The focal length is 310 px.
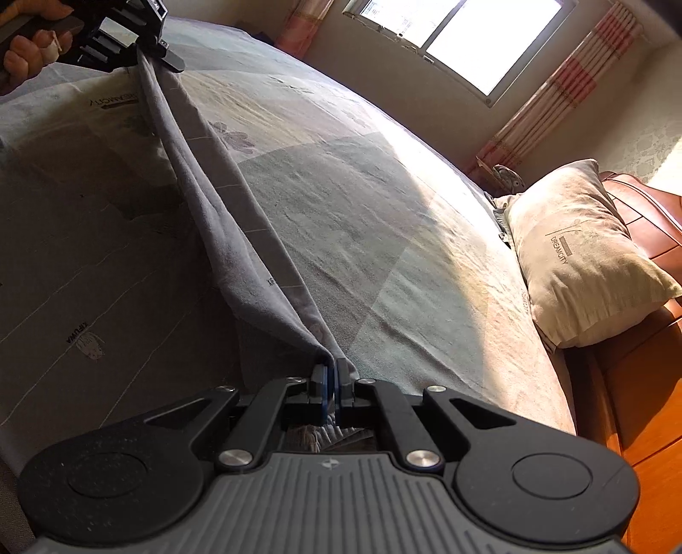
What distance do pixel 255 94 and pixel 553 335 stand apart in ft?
2.706

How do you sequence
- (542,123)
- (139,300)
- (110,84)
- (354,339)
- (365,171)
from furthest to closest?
(542,123)
(365,171)
(110,84)
(354,339)
(139,300)

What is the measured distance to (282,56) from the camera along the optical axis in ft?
4.131

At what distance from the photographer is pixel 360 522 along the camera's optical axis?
42 millimetres

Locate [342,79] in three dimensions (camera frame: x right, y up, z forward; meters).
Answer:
(0.104, 1.708, 2.121)

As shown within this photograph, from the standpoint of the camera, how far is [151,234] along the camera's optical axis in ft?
0.770

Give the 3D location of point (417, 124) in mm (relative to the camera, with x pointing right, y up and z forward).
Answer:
(668, 1287, 2114)

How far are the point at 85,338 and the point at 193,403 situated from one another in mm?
148

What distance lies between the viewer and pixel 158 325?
0.198 metres

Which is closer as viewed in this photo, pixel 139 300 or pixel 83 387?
pixel 83 387

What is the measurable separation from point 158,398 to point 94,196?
20.6 centimetres

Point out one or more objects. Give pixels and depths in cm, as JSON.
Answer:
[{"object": "bed", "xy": [383, 222], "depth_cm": 47.5}]

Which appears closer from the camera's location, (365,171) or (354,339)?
(354,339)

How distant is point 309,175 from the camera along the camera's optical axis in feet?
1.469

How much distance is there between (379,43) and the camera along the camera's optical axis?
6.227 feet

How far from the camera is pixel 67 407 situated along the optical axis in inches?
5.15

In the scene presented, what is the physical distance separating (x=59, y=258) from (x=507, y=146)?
2.438 meters

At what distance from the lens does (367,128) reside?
85.8cm
